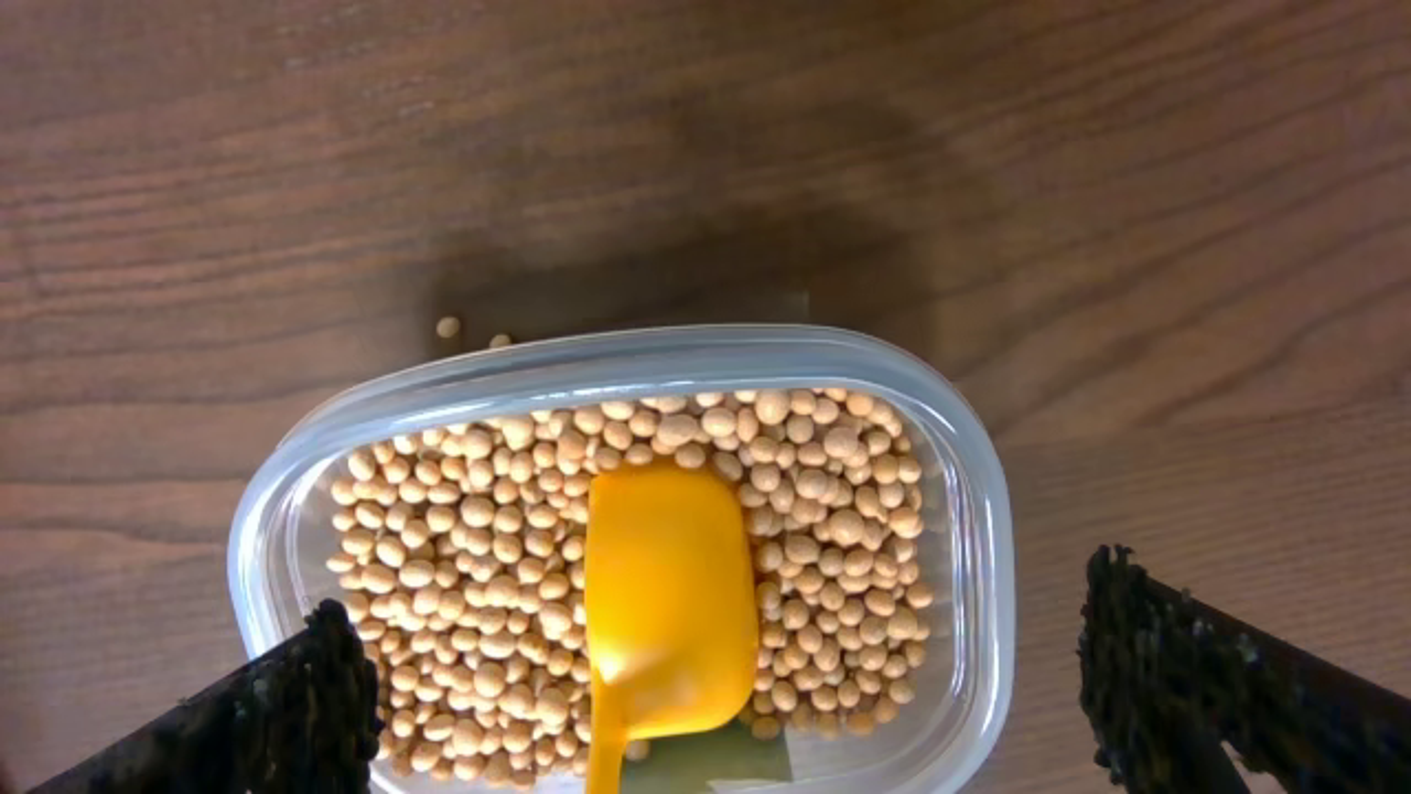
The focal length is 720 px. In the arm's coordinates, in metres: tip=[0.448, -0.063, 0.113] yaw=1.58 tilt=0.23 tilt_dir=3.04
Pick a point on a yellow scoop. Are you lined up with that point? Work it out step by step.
Yellow scoop: pixel (673, 631)
Spot straight below the gripper: (692, 491)
Gap right in the image ≈ -0.004 m
Gap up in the image ≈ -0.029 m
Image right, in the arm's axes = (cos(yaw), sin(yaw)) = (cos(1.58), sin(1.58)) = (-0.009, 1.000)
Image up, in the arm's axes = (-sin(yaw), cos(yaw)) = (-1.000, -0.009)
Move = gap right · image right + gap up · image up = -0.004 · (-0.009, 1.000) + (-0.029) · (-1.000, -0.009) = (0.029, -0.004) m
Target = tip + move = (0.448, -0.063) + (0.029, -0.004) = (0.477, -0.067) m
Length of the move = √(0.029² + (-0.004)²) = 0.029 m
Lined up (within 0.02 m)? 0.029 ≥ 0.02, so no
